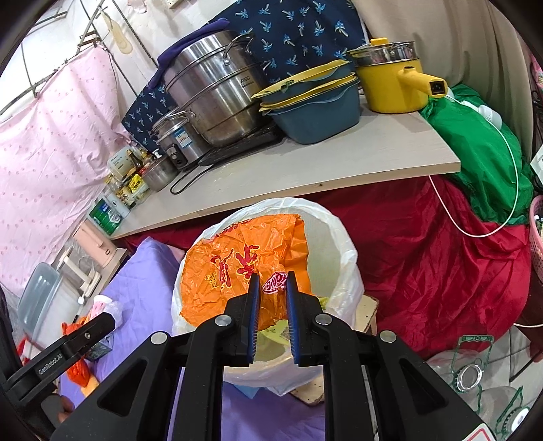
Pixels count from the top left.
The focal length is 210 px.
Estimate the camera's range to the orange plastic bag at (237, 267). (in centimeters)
14.5
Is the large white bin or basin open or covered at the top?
Open at the top
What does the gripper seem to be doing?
Handling an orange bag over a white bin
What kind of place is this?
It is a cluttered home kitchen area with a counter holding pots and basins.
